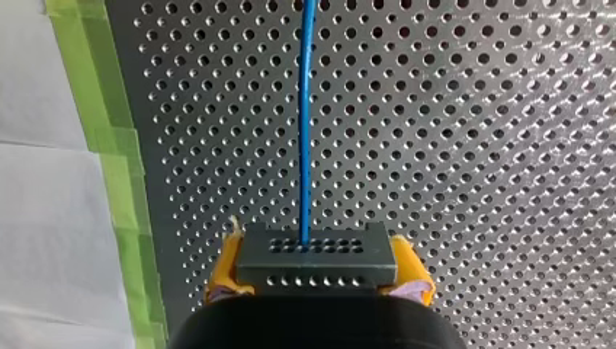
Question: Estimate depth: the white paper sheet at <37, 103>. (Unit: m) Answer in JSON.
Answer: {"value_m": 0.397}

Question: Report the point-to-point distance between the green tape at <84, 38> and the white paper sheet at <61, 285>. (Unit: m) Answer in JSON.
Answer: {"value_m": 0.298}

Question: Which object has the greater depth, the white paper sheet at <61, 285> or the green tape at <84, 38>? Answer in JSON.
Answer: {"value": "white paper sheet"}

